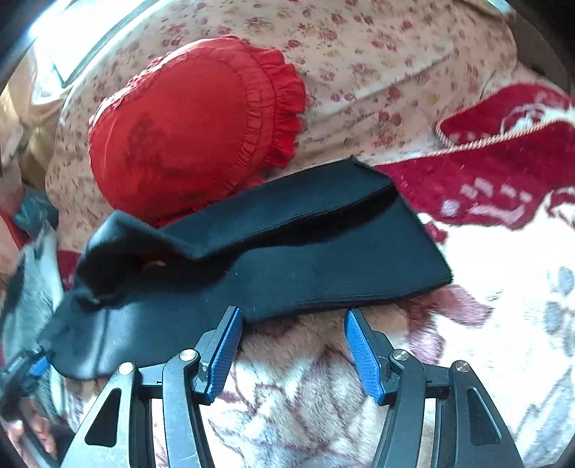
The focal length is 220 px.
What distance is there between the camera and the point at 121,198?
1.025ft

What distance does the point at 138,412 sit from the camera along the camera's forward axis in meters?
0.049

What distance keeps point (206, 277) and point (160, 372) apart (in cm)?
12.3

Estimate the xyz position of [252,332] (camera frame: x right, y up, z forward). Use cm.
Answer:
(-2.5, -5.4, 14.5)

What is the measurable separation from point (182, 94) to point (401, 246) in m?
0.322

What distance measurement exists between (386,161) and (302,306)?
27.7 centimetres

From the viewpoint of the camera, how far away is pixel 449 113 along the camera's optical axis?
0.870ft

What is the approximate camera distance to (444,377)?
0.061m

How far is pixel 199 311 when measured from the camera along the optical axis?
165 millimetres

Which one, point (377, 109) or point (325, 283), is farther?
point (377, 109)

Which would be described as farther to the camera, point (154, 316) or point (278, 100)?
point (278, 100)

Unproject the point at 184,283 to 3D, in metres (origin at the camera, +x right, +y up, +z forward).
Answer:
(-0.100, -0.027, 0.192)

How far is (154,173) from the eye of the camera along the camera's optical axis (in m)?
0.284

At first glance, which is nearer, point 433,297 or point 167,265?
point 433,297

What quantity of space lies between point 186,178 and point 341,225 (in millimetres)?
256

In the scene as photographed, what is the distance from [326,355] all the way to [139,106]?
390mm

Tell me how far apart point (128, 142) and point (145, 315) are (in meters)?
0.271

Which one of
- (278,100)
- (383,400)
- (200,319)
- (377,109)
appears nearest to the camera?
(383,400)

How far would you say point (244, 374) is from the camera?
128mm

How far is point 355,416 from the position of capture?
94 millimetres

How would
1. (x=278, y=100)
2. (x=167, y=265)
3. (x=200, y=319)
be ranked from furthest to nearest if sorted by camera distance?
(x=278, y=100) > (x=167, y=265) > (x=200, y=319)

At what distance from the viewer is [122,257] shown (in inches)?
8.64

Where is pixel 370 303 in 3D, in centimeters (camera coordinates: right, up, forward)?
(4.6, -2.7, 11.7)
